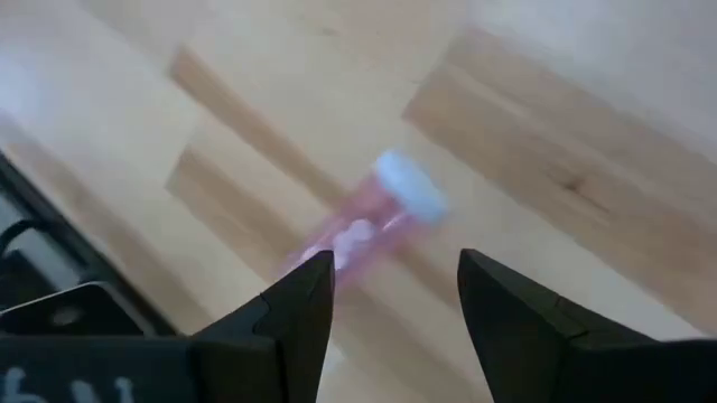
What's the end-effector-frame vertical offset between the gripper's line and the pink bottle at (375, 218), in centimetres? Digits only. Count up as positive.
Answer:
0.3
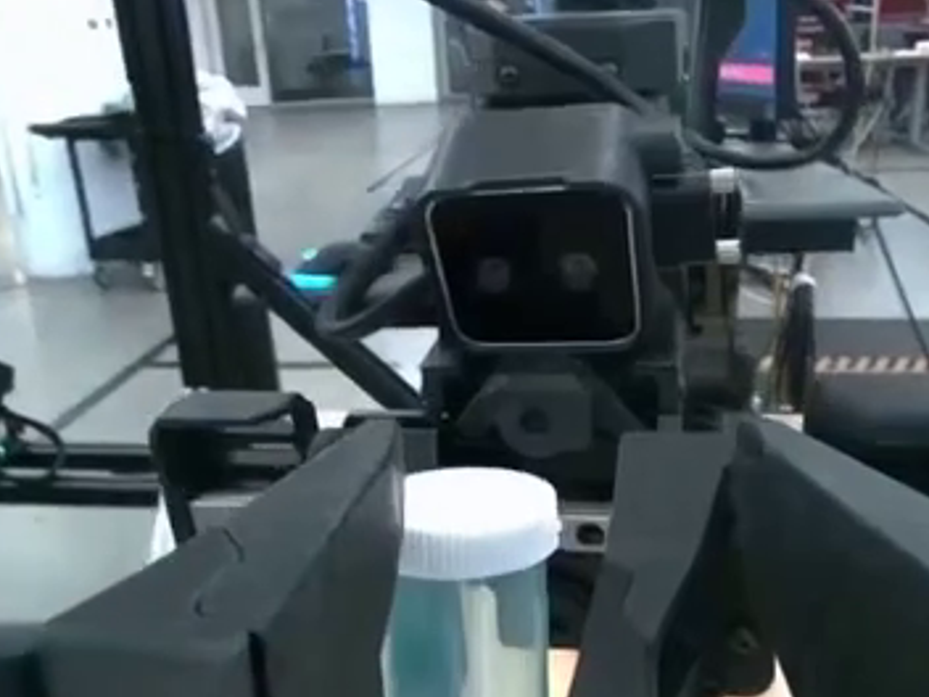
What's the end-effector-frame vertical offset between the gripper's line and the bottle at (479, 597), in centimetres? Digits only. Positive means up.
Answer:
-1.6
